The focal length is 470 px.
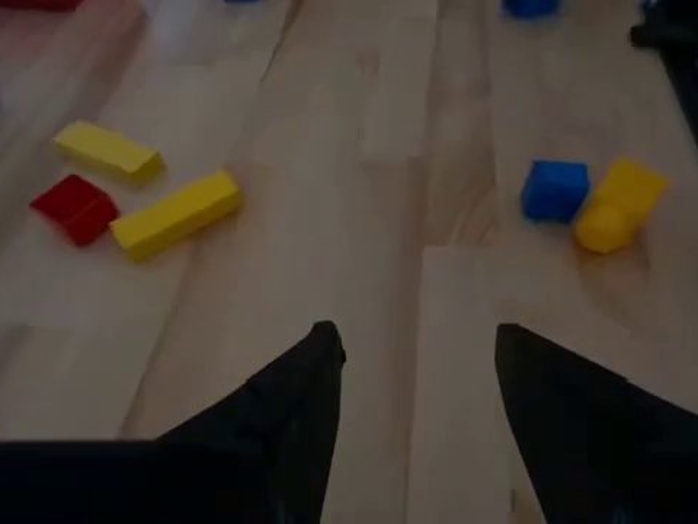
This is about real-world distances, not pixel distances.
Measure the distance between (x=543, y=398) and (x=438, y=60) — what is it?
37.6 cm

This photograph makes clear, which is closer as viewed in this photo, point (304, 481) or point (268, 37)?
point (304, 481)

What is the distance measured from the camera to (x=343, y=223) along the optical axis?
0.982ft

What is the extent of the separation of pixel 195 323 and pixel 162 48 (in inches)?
11.04

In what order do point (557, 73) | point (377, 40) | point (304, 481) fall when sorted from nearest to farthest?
point (304, 481) < point (557, 73) < point (377, 40)

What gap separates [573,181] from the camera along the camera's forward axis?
0.27 m

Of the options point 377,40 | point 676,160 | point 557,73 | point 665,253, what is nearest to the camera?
point 665,253

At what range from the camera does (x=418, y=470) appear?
0.700ft

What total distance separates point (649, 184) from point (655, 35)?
22.2cm

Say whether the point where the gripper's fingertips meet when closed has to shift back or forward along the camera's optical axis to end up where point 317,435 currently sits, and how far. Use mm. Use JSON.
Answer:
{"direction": "back", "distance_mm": 28}

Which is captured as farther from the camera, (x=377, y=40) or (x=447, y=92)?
(x=377, y=40)

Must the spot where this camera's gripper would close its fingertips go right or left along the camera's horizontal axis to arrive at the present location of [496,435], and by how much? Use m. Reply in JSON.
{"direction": "right", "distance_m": 0.053}

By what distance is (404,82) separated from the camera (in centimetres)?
38.1

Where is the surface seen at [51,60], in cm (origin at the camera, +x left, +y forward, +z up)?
(25.1, 41.5, 17.1)

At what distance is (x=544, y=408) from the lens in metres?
0.08

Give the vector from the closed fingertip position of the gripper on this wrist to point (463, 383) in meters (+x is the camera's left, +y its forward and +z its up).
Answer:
(-0.041, 0.127, -0.042)

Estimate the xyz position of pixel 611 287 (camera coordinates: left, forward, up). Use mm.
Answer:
(-153, 264, -15)

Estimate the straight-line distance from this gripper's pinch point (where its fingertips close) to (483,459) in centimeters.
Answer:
13.6

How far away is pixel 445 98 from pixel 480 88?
0.107 ft

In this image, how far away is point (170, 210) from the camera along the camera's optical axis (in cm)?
29.1

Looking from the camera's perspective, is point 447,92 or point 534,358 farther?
point 447,92

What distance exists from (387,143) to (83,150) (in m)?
0.21

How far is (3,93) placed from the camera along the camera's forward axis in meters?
0.39

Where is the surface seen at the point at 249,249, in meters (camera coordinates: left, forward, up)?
(0.060, 0.290, 0.007)

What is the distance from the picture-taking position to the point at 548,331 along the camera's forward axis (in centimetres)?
25.0

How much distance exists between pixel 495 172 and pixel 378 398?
0.18 metres

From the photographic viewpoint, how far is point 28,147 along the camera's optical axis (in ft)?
1.15
